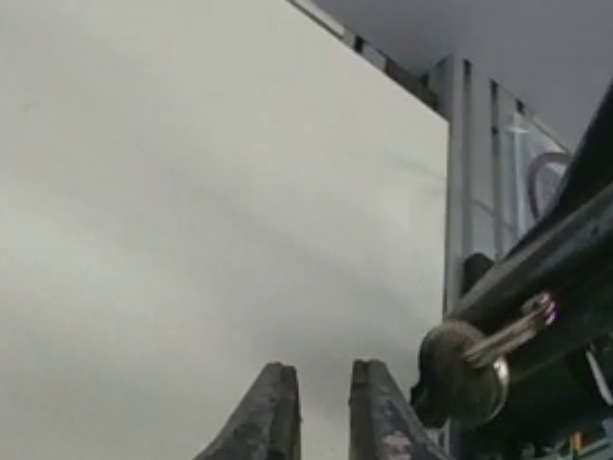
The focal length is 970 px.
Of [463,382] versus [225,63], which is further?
[225,63]

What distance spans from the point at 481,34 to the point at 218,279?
0.374 meters

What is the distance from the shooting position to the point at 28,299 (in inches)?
15.55

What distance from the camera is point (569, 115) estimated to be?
799 mm

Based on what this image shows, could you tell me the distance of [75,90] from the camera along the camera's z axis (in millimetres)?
473

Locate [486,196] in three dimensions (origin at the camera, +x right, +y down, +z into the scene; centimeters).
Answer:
(12.5, -2.3, 67.1)

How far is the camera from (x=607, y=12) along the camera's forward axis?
0.726m

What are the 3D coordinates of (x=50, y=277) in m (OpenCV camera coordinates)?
(-0.106, 0.020, 0.407)

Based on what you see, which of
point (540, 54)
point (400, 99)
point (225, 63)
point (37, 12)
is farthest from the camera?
point (540, 54)

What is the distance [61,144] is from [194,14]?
15.4 cm

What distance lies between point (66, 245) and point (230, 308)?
0.085 metres

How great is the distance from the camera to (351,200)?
0.572m

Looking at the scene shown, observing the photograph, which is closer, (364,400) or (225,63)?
(364,400)

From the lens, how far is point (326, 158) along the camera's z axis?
1.897 ft

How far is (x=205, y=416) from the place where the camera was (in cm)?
42.1

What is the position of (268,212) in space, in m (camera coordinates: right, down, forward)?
(-0.020, -0.009, 0.519)

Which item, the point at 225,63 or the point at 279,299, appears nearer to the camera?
the point at 279,299

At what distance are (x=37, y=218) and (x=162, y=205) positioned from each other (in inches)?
2.78

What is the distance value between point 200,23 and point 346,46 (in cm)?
12.9

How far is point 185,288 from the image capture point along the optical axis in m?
0.452

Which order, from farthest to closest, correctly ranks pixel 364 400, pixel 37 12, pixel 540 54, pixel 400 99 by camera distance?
pixel 540 54 → pixel 400 99 → pixel 37 12 → pixel 364 400

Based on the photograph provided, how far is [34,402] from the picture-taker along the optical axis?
0.372 m

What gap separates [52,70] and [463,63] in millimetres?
381
